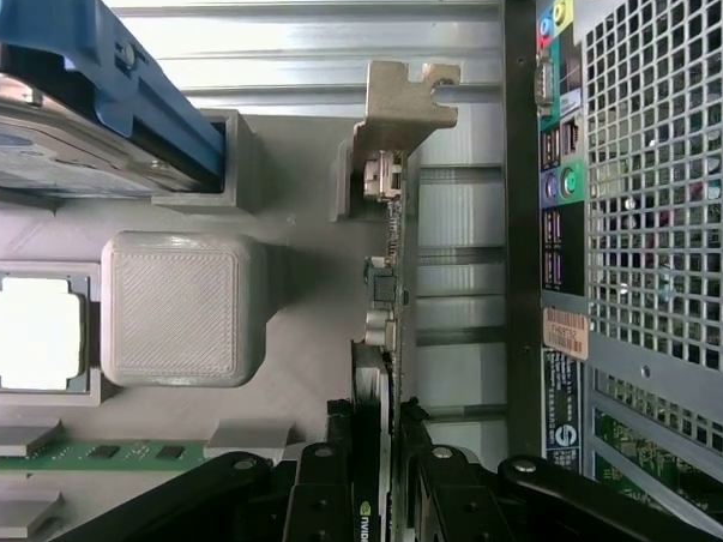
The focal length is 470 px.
Operator: Of the two, pixel (x=425, y=107) and pixel (x=616, y=433), which is closest to the camera?
Options: pixel (x=425, y=107) | pixel (x=616, y=433)
Robot: pixel (x=425, y=107)
Operator: the camera and the gpu at pixel (x=387, y=282) less than 10 inches apart?
Options: Yes | No
Robot: Yes
Operator: Report the depth value at pixel (x=354, y=253).
Options: 5.8 inches | 8.9 inches
Robot: 8.9 inches
Operator: Which is farther away in this picture, pixel (x=477, y=341) or pixel (x=705, y=190)?
Options: pixel (x=705, y=190) | pixel (x=477, y=341)
Robot: pixel (x=477, y=341)
Operator: Give me the depth of pixel (x=455, y=136).
Options: 19.7 inches | 13.4 inches | 9.1 inches | 29.0 inches
Robot: 9.1 inches
Operator: Along the viewing direction, how far away is pixel (x=470, y=359)?
Options: 20.2 inches | 44.1 inches | 96.0 inches | 9.3 inches
Robot: 9.3 inches
Operator: Can you measure pixel (x=705, y=190) to pixel (x=354, y=253)?
Options: 5.5 inches | 1.5 inches | 2.9 inches
Robot: 5.5 inches
